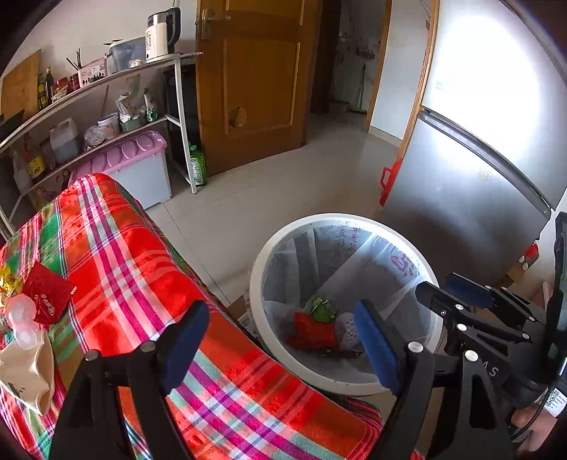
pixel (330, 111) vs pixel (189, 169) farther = pixel (330, 111)
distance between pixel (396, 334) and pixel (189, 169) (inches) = 43.6
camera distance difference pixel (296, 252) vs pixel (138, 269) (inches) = 5.4
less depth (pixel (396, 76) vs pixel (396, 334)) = pixel (396, 334)
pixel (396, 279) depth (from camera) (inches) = 11.8
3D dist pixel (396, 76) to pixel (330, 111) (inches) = 45.4
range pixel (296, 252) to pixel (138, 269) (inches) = 8.1
